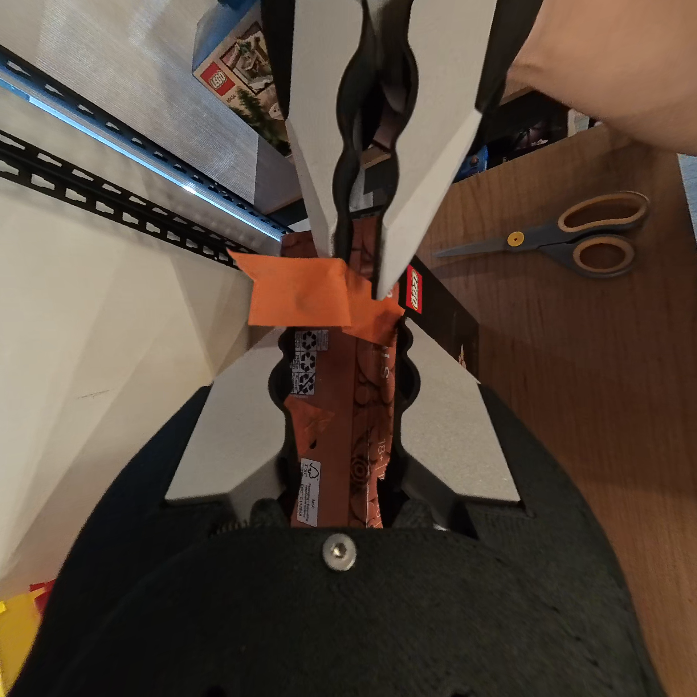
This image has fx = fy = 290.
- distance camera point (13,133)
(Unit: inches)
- Approx. 13.7 inches
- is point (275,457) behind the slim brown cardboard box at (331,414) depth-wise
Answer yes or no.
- No
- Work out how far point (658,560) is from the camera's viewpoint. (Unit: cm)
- Approx. 24.7 centimeters
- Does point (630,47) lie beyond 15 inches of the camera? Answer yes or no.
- No
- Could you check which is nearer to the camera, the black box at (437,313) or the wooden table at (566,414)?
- The black box
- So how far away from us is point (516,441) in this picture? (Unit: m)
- Approx. 0.074 meters
